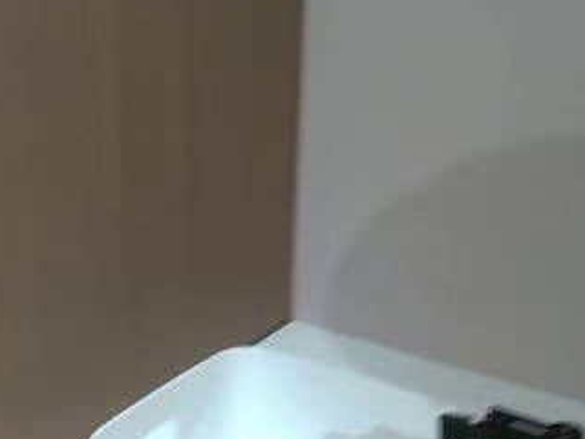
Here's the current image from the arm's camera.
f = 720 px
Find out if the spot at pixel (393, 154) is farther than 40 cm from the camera yes
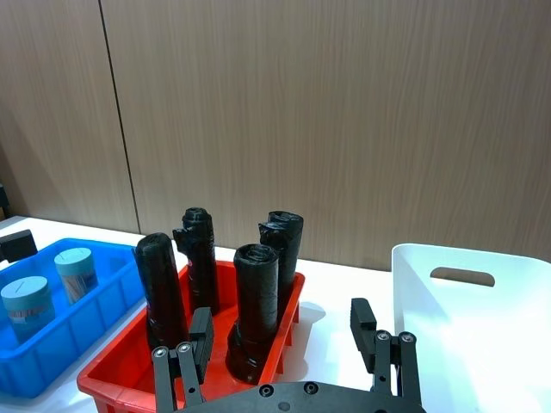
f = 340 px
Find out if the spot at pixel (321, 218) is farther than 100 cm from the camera no
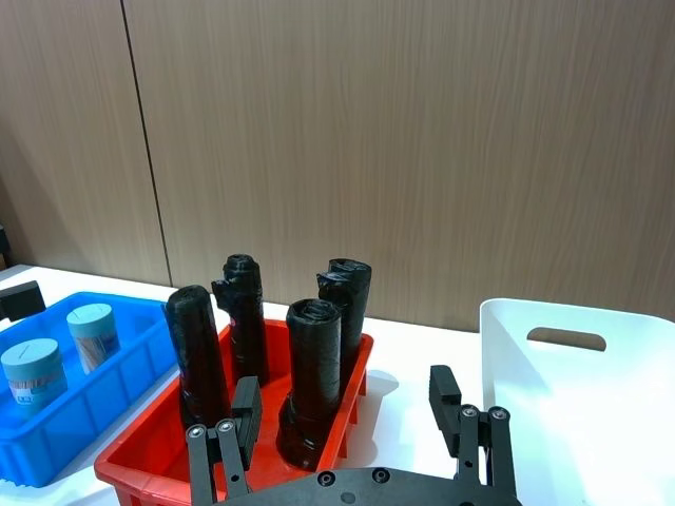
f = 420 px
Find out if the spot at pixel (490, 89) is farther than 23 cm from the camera yes
